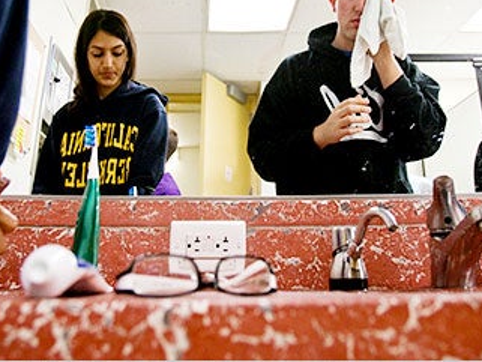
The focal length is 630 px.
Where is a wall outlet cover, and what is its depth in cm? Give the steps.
Location: (207, 241)
Edges: (168, 241), (245, 241)
Span in pixels = 245 − 168 = 77 px
Actual span ≈ 11.0 cm
Depth = focal length × actual span ÷ span in pixels = 630 × 11.0 ÷ 77 = 90.0 cm
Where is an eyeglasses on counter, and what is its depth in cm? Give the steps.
Location: (194, 278)
Edges: (116, 277), (275, 277)
Span in pixels = 275 − 116 = 159 px
Actual span ≈ 15.0 cm
Depth = focal length × actual span ÷ span in pixels = 630 × 15.0 ÷ 159 = 59.4 cm
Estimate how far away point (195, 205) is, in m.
0.953
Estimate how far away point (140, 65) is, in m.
1.071
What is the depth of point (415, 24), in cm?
110.3
